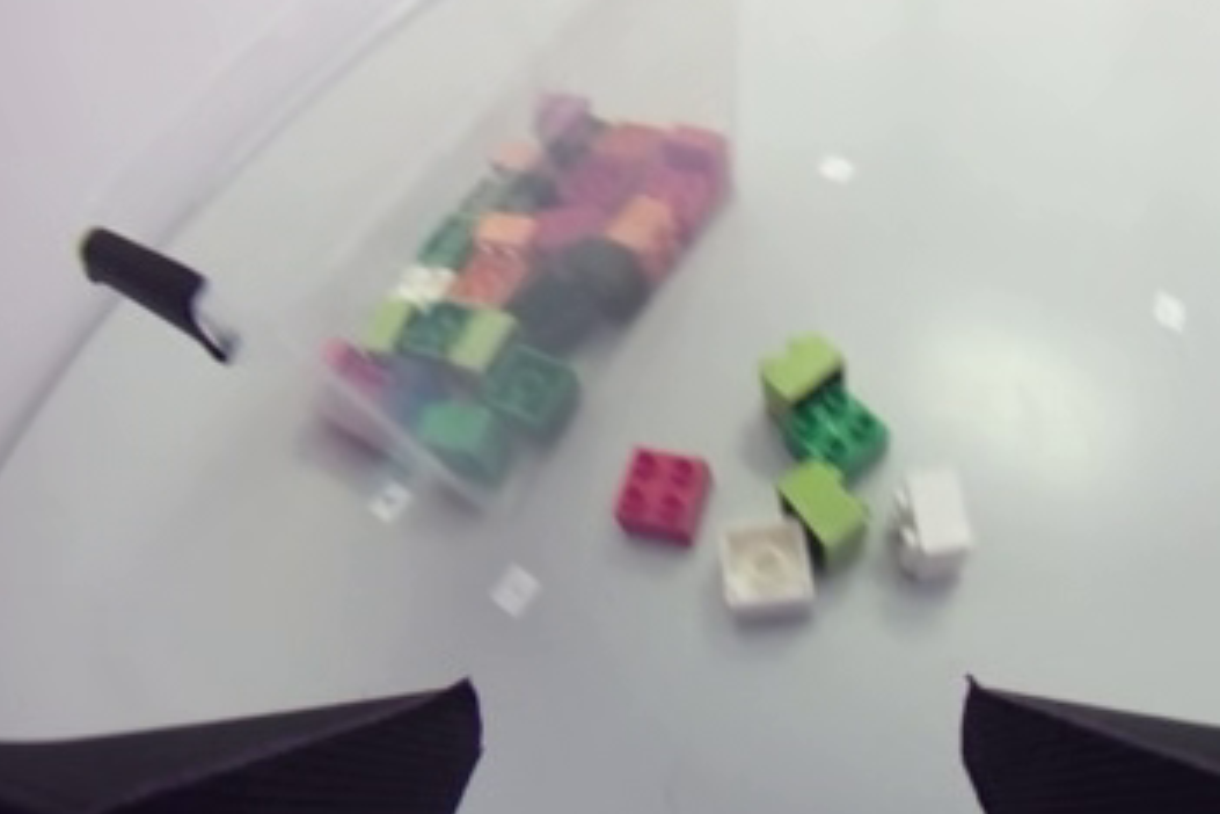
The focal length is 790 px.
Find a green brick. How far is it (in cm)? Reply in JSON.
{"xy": [825, 506], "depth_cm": 29.0}
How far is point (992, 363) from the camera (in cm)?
34.3
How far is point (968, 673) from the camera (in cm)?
28.7
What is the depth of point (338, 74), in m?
0.309
